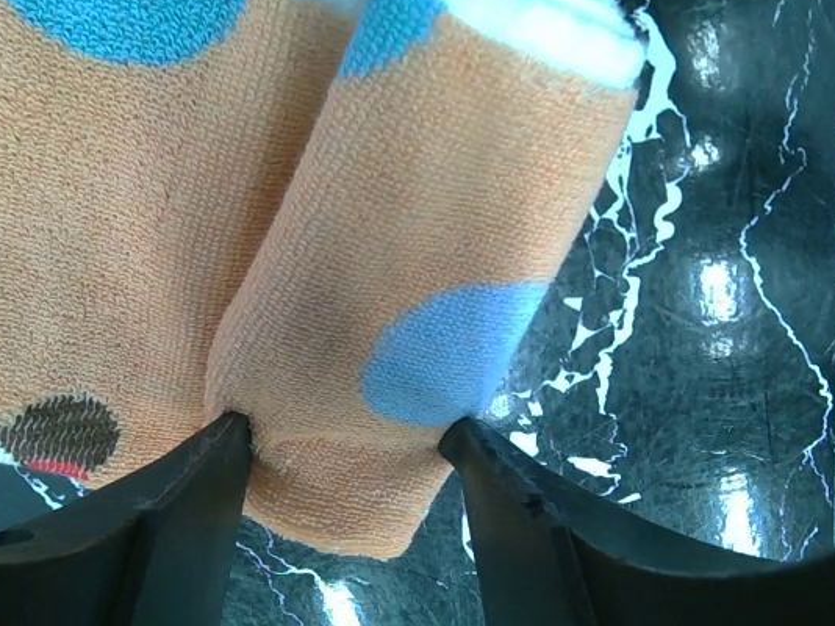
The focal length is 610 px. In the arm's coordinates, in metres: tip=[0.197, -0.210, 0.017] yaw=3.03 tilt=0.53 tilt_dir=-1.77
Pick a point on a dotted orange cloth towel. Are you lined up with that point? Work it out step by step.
Dotted orange cloth towel: pixel (161, 204)
Where the gripper would land: (352, 436)
Offset right in the picture ≈ -0.042 m
Offset up in the picture ≈ 0.055 m
Picture right, in the arm's axes = (cos(yaw), sin(yaw)) = (cos(3.03), sin(3.03)) = (-0.994, 0.111)
Picture up, in the arm's axes = (-sin(yaw), cos(yaw)) = (-0.111, -0.994)
Move = offset right × picture right + offset up × picture up = -0.042 × (-0.994, 0.111) + 0.055 × (-0.111, -0.994) = (0.036, -0.059) m
Goal = tip + move = (0.197, -0.210) + (0.036, -0.059) = (0.233, -0.269) m
Distance to move = √(0.036² + (-0.059)²) = 0.069 m
Lined up (within 0.02 m)? 0.069 ≥ 0.02, so no
